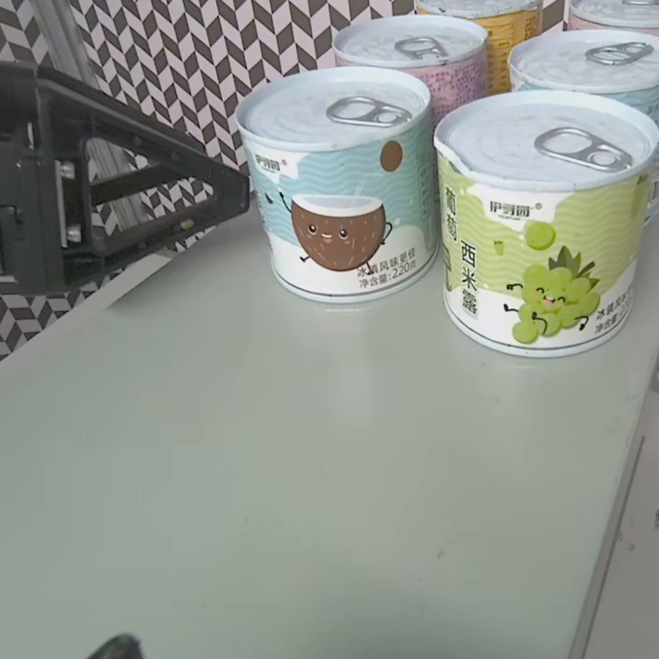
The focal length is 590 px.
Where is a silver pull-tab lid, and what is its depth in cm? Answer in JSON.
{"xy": [600, 156], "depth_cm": 18.3}
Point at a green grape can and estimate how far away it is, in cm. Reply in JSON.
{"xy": [546, 159], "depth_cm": 18.3}
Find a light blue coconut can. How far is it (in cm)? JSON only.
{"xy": [624, 66], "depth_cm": 23.7}
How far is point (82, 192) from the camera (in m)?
0.227
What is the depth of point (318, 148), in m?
0.207
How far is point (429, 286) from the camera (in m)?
0.242
